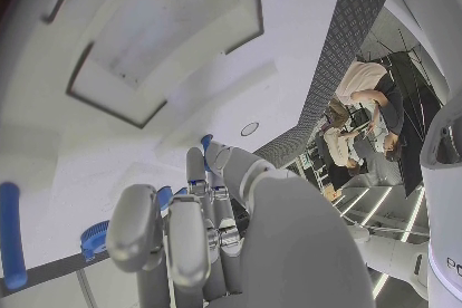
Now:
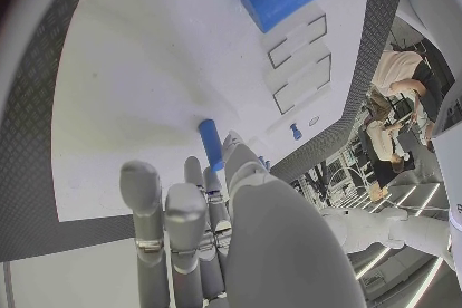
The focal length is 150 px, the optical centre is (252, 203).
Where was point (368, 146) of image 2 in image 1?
[325, 151]
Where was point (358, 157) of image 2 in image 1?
[314, 161]
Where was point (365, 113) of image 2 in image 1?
[323, 119]
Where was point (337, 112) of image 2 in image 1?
[291, 116]
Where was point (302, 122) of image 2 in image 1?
[228, 132]
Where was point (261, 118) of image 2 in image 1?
[128, 138]
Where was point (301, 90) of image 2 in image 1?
[180, 64]
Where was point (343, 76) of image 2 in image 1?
[302, 53]
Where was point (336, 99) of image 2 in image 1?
[289, 96]
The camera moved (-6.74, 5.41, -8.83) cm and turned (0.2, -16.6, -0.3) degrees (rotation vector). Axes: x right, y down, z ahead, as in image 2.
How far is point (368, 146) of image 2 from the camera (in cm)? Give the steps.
Match in image 1: (325, 151)
Lens distortion: too large to triangulate
Depth ≈ 164.2 cm
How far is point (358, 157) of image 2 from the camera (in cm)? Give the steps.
Match in image 1: (314, 161)
Lens distortion: too large to triangulate
Depth ≈ 270.4 cm
